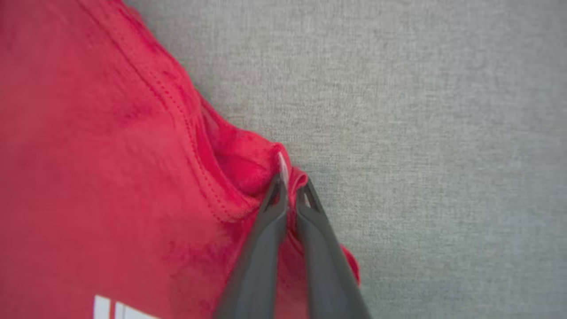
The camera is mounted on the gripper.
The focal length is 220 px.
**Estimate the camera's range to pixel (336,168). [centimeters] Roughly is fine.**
approximately 11 centimeters

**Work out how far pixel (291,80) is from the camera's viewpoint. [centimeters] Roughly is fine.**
approximately 11 centimeters

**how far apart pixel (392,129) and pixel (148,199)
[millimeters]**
approximately 127 millimeters

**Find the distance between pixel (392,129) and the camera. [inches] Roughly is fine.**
approximately 4 inches

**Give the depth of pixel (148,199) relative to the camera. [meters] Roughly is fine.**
approximately 0.11 meters

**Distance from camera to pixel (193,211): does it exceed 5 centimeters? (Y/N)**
Y

